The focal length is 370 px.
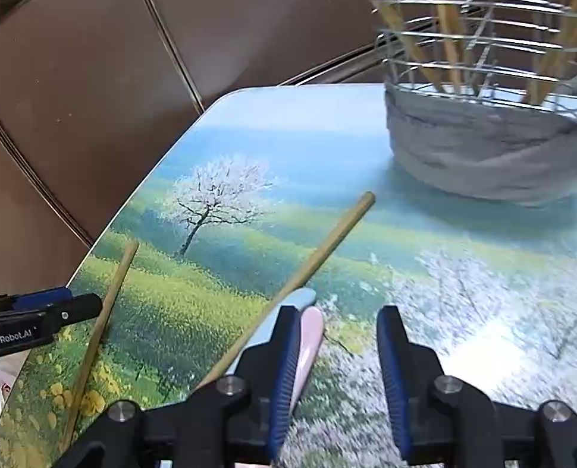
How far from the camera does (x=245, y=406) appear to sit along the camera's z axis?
79 mm

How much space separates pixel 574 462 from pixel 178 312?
9.95 inches

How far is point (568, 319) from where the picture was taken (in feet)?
0.508

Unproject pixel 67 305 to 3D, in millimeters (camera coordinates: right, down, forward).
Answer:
(-160, 52, 224)

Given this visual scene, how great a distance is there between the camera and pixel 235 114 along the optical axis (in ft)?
1.390

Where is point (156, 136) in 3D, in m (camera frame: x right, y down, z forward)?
(-0.188, -0.133, 0.479)

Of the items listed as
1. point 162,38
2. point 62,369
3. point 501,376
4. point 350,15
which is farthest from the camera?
point 350,15

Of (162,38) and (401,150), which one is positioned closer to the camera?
(401,150)

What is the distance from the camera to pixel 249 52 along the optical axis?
18.13 inches

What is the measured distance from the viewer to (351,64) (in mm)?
527

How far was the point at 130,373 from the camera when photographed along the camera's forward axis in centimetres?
23.5

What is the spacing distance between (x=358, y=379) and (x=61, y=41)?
0.476m

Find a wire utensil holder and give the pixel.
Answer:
(490, 116)

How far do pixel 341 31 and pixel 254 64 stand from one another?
14.5cm

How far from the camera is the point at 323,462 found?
0.526ft

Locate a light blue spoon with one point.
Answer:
(297,299)

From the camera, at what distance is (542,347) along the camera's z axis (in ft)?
0.502

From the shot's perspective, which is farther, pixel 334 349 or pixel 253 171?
pixel 253 171

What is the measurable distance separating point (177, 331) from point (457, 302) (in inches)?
7.34
